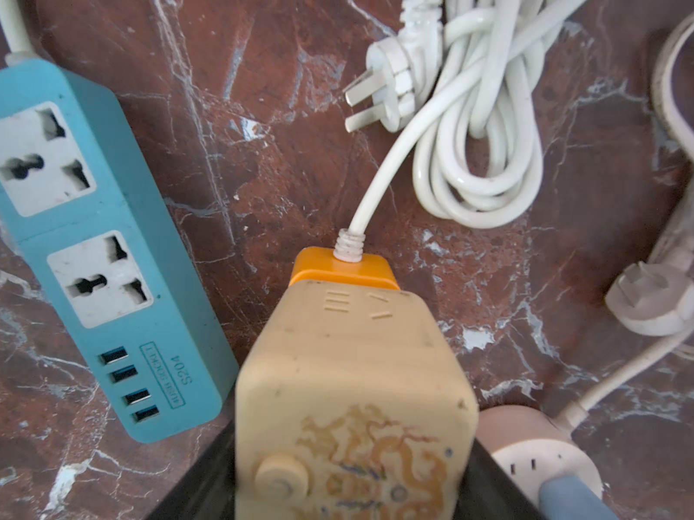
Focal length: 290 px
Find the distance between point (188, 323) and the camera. 13.6 cm from the camera.
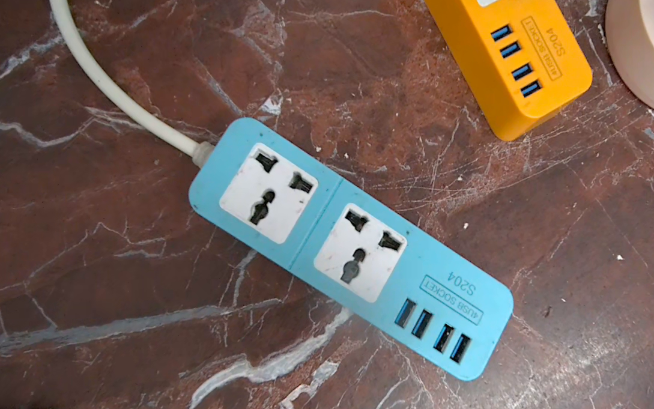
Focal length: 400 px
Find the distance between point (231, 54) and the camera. 23.8 cm from the camera.
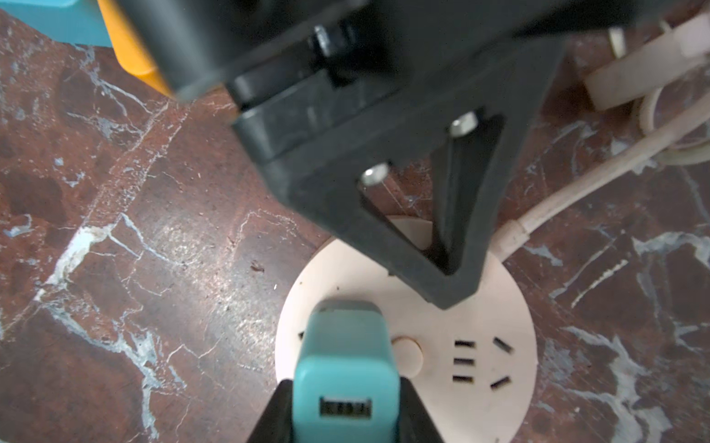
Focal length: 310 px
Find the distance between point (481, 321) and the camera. 12.0 cm from the camera.
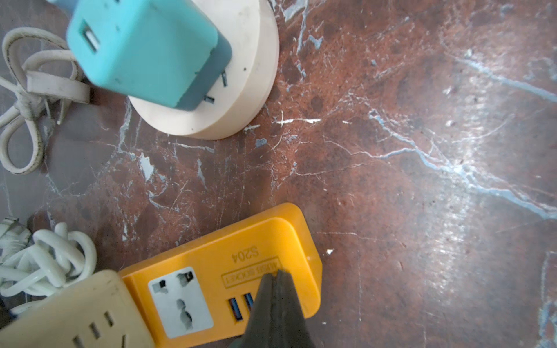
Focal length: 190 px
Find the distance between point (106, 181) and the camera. 18.4 cm from the camera.
